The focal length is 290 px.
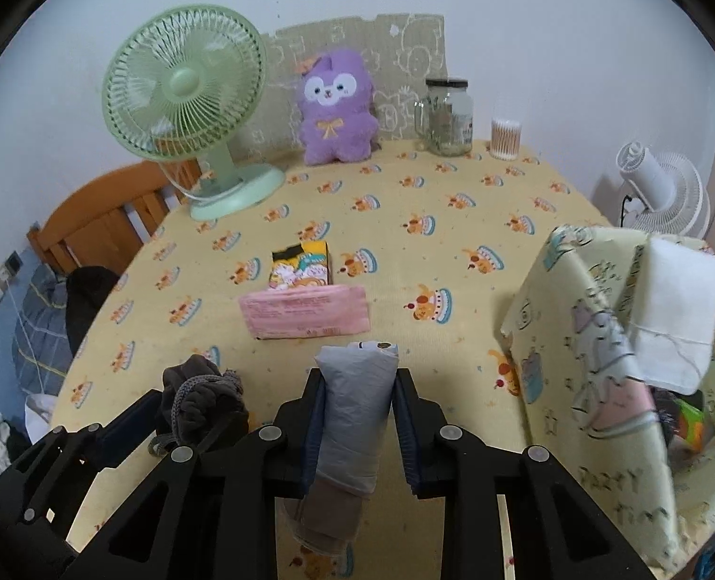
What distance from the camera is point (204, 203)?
402 millimetres

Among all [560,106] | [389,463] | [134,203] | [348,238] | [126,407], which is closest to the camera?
[389,463]

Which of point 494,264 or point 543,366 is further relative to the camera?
point 494,264

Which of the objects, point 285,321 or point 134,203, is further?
point 134,203

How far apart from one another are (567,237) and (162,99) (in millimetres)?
396

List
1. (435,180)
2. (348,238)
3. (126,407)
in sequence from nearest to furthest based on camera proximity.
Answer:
(126,407)
(348,238)
(435,180)

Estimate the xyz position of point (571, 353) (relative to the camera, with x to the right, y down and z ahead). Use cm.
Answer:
(9.2, 2.6, 9.8)

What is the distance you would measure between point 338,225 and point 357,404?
25.1 cm

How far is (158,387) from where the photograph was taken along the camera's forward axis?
0.196 meters

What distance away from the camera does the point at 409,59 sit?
422 millimetres

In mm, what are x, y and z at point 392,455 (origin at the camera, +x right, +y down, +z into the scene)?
(20, 95, 147)

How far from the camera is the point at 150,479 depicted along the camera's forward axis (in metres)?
0.049

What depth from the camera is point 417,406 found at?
9.1 cm

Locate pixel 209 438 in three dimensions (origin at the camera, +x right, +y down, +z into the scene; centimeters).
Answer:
(-6.5, 6.4, 10.4)

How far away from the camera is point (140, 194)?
1.860ft

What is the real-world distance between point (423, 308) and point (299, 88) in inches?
18.15

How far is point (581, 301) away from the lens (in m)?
0.092

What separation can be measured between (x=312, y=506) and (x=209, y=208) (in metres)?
0.431

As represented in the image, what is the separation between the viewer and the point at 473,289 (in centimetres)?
23.1

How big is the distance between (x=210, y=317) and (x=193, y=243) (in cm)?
16.6

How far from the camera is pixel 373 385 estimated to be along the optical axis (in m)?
0.106

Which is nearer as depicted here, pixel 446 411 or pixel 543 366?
pixel 543 366

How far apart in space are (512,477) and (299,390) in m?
0.152
